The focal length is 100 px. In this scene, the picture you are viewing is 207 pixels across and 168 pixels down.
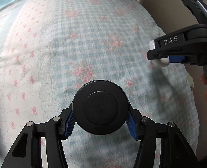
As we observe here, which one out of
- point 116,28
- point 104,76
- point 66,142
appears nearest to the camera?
point 66,142

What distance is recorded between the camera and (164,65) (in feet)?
0.504

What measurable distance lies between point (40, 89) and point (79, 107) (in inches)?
4.69

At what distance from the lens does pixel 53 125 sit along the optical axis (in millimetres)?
65

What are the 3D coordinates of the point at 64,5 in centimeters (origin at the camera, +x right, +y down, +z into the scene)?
(-13.6, -27.4, 22.7)

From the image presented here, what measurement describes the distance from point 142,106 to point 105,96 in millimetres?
129

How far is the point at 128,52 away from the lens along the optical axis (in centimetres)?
21.0

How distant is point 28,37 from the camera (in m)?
0.168

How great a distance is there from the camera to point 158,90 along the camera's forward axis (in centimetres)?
19.5

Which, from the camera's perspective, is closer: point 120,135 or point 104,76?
point 120,135

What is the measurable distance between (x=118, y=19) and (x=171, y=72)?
0.222m

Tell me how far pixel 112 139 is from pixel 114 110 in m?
0.103

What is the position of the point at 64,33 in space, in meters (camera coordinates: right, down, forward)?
(-0.092, -0.118, 0.190)

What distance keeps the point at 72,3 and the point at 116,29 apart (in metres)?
0.200

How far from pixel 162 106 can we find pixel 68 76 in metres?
0.213

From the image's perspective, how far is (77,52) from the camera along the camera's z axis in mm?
184

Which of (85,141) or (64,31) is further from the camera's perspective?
(64,31)

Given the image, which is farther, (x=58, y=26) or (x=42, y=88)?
(x=58, y=26)

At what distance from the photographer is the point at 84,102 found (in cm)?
7.9

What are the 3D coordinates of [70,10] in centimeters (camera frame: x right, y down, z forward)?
(-10.3, -23.2, 22.1)

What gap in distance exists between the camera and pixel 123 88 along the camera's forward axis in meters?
0.181

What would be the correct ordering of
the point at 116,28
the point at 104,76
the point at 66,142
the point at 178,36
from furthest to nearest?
the point at 116,28, the point at 104,76, the point at 66,142, the point at 178,36

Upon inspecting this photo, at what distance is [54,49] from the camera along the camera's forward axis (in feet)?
0.576
